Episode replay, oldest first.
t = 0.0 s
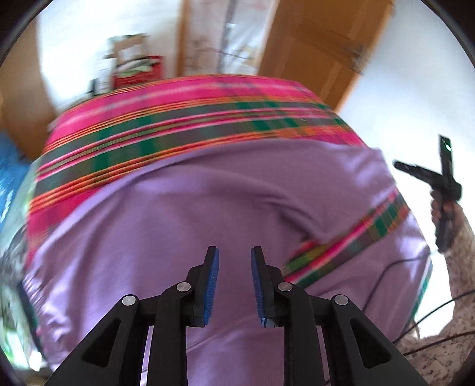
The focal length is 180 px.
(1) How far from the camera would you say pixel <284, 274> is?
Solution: The depth of pixel <284, 274> is 0.187 m.
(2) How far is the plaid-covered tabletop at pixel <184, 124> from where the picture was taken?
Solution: The plaid-covered tabletop at pixel <184, 124> sits 0.277 m from the camera.
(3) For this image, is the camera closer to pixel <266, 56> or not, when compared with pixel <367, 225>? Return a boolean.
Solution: false
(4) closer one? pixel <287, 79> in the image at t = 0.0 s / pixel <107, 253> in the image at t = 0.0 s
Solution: For pixel <287, 79> in the image at t = 0.0 s versus pixel <107, 253> in the image at t = 0.0 s, closer to the camera is pixel <107, 253> in the image at t = 0.0 s.
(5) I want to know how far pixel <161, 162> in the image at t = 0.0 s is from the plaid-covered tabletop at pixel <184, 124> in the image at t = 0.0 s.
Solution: In the real scene, pixel <161, 162> in the image at t = 0.0 s and the plaid-covered tabletop at pixel <184, 124> in the image at t = 0.0 s are separated by 0.108 m, point to point.
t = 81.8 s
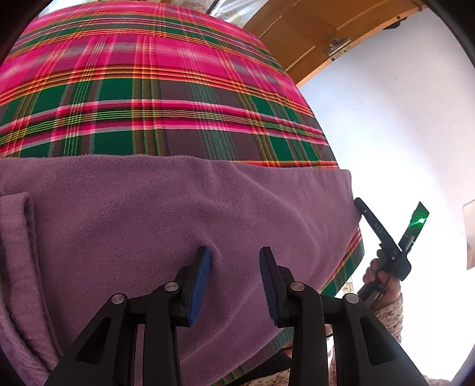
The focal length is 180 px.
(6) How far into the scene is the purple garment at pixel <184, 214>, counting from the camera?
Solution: The purple garment at pixel <184, 214> appears at a camera distance of 0.119 m.
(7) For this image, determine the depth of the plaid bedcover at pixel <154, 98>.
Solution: The plaid bedcover at pixel <154, 98> is at a depth of 0.145 m.
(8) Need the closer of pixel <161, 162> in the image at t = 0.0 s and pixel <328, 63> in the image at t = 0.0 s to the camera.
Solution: Looking at pixel <161, 162> in the image at t = 0.0 s and pixel <328, 63> in the image at t = 0.0 s, what sits nearer the lens is pixel <161, 162> in the image at t = 0.0 s.
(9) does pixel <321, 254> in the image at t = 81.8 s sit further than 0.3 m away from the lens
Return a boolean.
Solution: false
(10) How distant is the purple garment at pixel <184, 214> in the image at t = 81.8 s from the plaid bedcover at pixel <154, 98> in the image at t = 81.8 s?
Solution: The segment joining the plaid bedcover at pixel <154, 98> in the image at t = 81.8 s and the purple garment at pixel <184, 214> in the image at t = 81.8 s has a length of 0.122 m.
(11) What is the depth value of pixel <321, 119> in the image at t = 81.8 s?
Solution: The estimated depth of pixel <321, 119> in the image at t = 81.8 s from the camera is 1.033 m.
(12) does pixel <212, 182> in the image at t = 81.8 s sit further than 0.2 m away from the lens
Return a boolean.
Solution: false
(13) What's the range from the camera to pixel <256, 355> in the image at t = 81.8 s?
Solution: The camera depth at pixel <256, 355> in the image at t = 81.8 s is 0.120 m.
